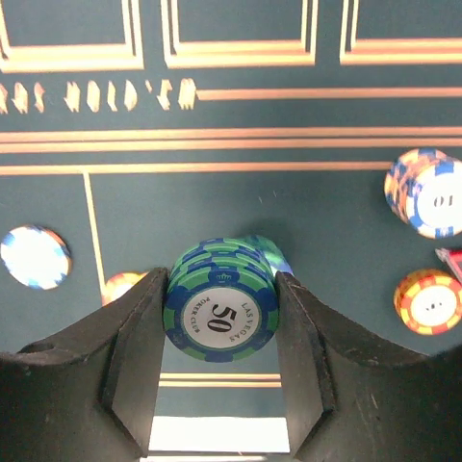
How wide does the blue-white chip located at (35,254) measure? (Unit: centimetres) 4.3 cm
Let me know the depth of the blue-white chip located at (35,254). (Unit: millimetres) 233 mm
